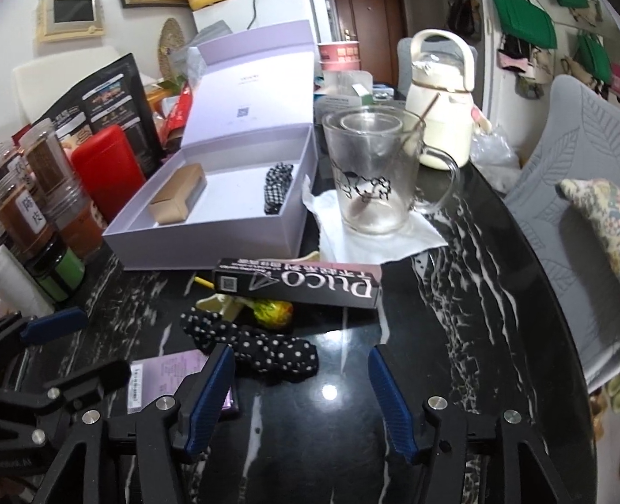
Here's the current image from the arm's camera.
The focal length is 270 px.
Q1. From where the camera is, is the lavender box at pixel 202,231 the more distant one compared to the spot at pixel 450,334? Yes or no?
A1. yes

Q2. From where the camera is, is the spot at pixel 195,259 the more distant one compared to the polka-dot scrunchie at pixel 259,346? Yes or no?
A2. yes

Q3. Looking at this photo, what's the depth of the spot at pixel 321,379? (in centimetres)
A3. From where the picture was taken, the spot at pixel 321,379 is about 17cm away.

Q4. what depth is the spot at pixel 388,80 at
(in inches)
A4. From the viewpoint of this photo, the spot at pixel 388,80 is 124in away.

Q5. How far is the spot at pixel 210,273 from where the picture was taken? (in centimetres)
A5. Relative to the camera, the spot at pixel 210,273 sits at a depth of 26cm.

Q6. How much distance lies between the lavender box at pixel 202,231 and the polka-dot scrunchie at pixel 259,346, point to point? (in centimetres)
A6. The distance from the lavender box at pixel 202,231 to the polka-dot scrunchie at pixel 259,346 is 12cm.

